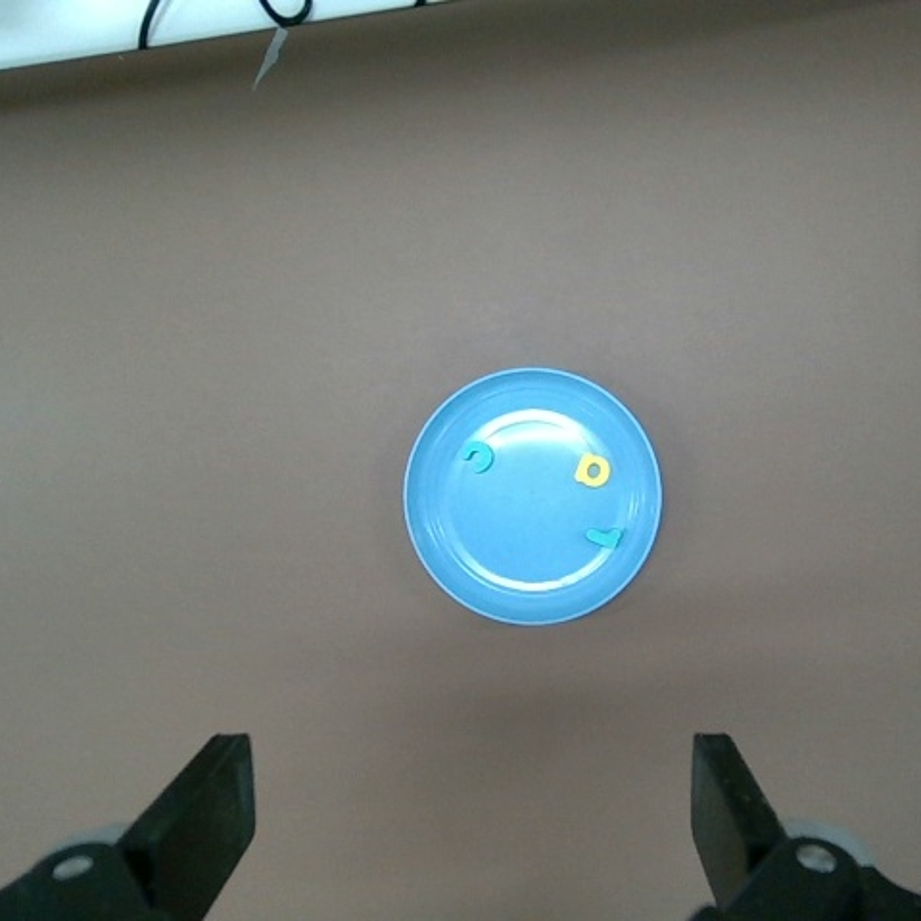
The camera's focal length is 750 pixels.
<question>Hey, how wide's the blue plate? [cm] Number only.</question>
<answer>19.7</answer>
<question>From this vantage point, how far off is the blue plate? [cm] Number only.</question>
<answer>59.1</answer>
